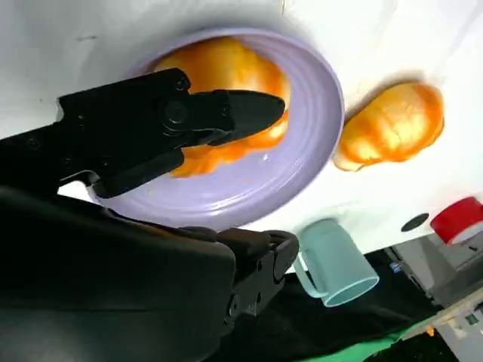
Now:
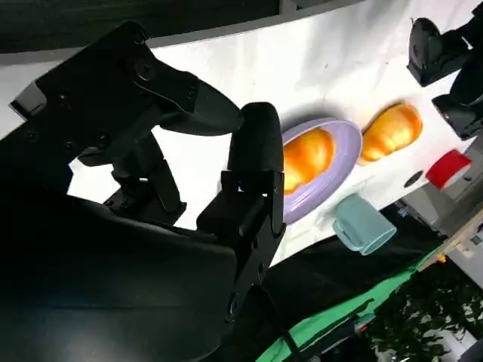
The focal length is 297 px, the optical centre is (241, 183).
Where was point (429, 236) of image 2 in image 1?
[421, 302]
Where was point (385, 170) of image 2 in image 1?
[379, 197]
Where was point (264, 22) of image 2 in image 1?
out of view
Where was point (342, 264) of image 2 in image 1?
[310, 312]
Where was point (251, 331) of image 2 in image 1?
out of view
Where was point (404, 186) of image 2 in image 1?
[401, 230]
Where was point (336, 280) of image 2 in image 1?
[299, 330]
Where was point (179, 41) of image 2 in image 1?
out of view
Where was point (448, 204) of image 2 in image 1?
[448, 270]
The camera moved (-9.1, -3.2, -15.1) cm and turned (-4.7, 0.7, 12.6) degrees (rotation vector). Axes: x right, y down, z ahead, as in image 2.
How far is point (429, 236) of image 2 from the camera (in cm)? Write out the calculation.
Same point in image 1: (421, 302)
Lens distortion: small
Corrected for the turn = (421, 302) rotated by (4.7, -0.7, -12.6) degrees = (430, 234)
Disparity in y = 234 - 236 = -2 px, too small to triangulate
Depth by eye: about 112.8 cm
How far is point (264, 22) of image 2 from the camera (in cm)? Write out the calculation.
Same point in image 1: out of view, so can't triangulate
Depth by eye: about 22.1 cm
